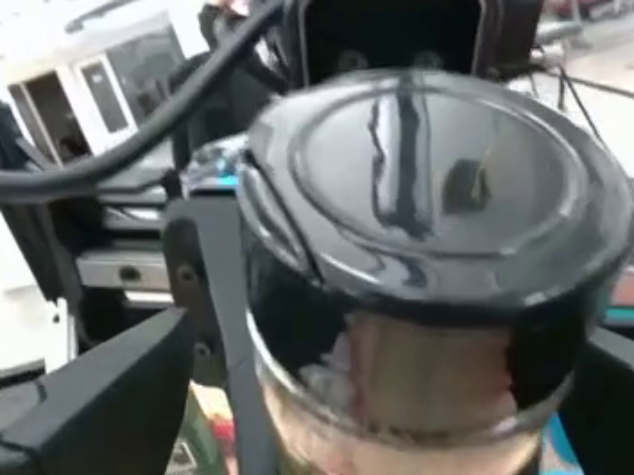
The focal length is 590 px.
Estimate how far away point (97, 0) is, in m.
3.971
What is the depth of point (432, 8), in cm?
13.3
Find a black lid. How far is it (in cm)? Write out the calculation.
Location: (430, 192)
Edge pixels: (247, 157), (633, 240)
Size in pixels = √((633 − 247)² + (240 − 157)²) = 395 px
True size ≈ 4.1 cm
Distance = focal length × true size ÷ size in pixels = 590 × 4.1 ÷ 395 = 6.1 cm
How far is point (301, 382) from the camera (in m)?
0.067
